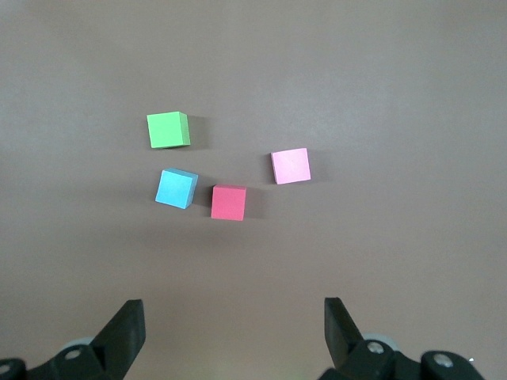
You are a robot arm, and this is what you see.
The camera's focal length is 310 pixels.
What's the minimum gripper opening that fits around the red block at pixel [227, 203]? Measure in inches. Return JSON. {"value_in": 2.3}
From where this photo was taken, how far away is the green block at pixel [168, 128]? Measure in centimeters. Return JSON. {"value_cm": 55.3}
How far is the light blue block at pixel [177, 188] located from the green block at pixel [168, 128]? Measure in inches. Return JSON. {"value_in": 4.3}
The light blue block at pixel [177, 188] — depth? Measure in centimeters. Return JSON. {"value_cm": 57.1}
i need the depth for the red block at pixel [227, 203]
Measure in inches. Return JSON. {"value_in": 22.6}
